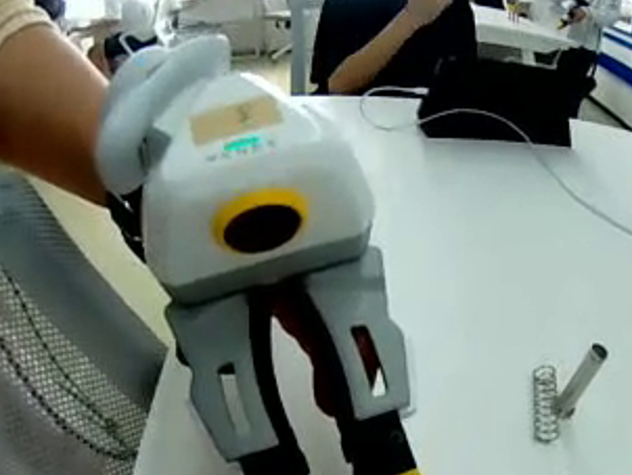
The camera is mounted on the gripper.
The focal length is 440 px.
What's the camera's distance to the spot at pixel x=574, y=469? Roughly is fine. Answer in a sentence.
Answer:
The range from the camera to the spot at pixel x=574, y=469 is 0.19 m.
Please tell me the depth of the spot at pixel x=241, y=344 as seen from the camera. Roughly is fine. Answer in a sentence.
Answer:
The range from the camera to the spot at pixel x=241, y=344 is 0.15 m.
How far is the spot at pixel x=580, y=114 from where the picture was taken? Roughly is fine. Tell me briefly.
Answer:
The depth at the spot at pixel x=580, y=114 is 3.05 m.
